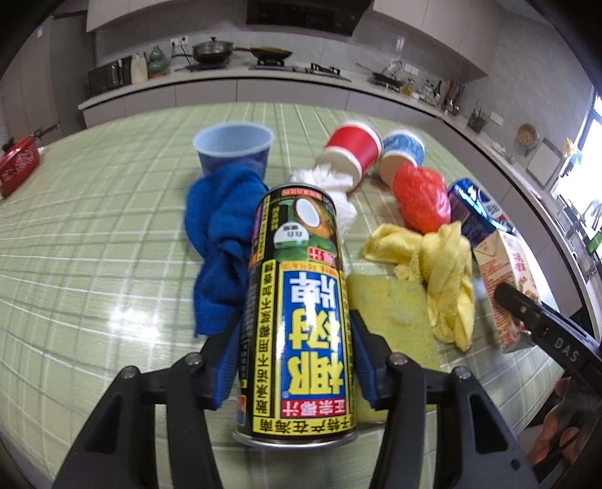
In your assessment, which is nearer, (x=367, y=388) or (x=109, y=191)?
(x=367, y=388)

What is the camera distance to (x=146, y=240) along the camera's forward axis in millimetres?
180

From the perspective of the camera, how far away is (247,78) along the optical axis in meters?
1.15

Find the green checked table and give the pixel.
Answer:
(94,263)

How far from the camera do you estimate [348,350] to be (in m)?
0.09

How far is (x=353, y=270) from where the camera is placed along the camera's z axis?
7.52 inches

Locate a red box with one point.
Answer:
(17, 166)

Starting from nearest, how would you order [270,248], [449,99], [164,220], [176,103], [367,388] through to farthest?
[367,388]
[270,248]
[164,220]
[176,103]
[449,99]

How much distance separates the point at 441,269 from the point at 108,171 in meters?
0.42

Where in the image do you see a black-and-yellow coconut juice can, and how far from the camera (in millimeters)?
(297,301), 87 millimeters

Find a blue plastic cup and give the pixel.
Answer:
(233, 151)

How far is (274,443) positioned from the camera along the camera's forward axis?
0.06 meters

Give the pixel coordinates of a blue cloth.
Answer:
(222, 233)

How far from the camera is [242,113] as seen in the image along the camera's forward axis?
398mm

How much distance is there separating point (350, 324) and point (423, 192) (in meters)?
0.16

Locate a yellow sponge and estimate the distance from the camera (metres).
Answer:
[391, 305], 0.148 metres

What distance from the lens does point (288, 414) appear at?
0.06 meters

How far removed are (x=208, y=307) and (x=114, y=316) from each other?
82 millimetres

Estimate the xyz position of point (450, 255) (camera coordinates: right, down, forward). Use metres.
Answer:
(0.113, -0.001, 0.139)

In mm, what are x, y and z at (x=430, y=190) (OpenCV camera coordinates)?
(132, -64, 188)

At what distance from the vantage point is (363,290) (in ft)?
0.50

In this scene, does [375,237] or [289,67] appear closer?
[375,237]

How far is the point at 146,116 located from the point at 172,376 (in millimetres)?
575
